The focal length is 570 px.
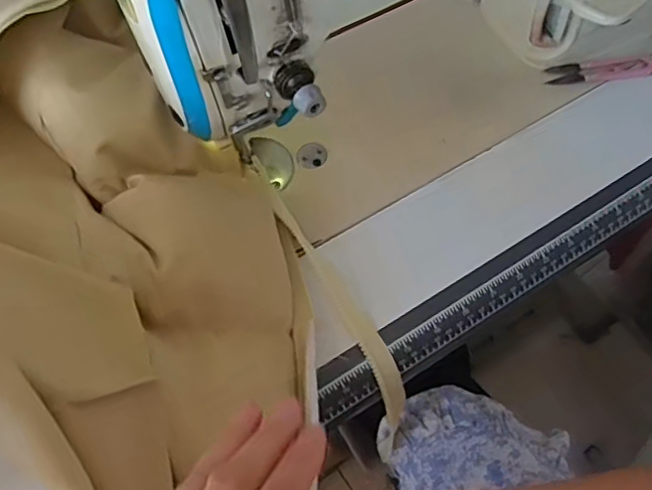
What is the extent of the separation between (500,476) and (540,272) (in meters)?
0.19

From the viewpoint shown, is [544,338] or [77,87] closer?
[77,87]

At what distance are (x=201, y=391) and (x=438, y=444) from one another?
0.26m

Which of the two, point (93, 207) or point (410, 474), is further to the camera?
point (410, 474)

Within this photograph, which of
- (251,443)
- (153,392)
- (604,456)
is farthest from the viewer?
(604,456)

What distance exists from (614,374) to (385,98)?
83.9 centimetres

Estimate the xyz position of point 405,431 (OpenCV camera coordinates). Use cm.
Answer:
(7.6, 17.8, 53.7)

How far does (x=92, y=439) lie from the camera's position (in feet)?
0.99

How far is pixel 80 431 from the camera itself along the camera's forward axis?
0.979 ft

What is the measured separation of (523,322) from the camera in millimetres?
1126

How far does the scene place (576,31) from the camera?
456 mm

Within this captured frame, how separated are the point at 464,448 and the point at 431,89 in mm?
325

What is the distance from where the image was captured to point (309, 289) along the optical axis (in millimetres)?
413

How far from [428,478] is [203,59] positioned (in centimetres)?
40.5

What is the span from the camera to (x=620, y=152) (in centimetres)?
53.3

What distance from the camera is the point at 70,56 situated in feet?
1.34

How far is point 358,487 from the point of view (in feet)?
3.39

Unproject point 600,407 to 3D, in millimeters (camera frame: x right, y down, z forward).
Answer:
(542, 320, 1067)

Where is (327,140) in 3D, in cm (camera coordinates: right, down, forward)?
(0.3, -8.6, 48.2)

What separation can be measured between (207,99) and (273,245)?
0.369 ft

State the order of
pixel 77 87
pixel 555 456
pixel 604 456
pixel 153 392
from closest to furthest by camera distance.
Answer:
pixel 153 392, pixel 77 87, pixel 555 456, pixel 604 456

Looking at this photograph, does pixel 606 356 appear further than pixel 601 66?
Yes
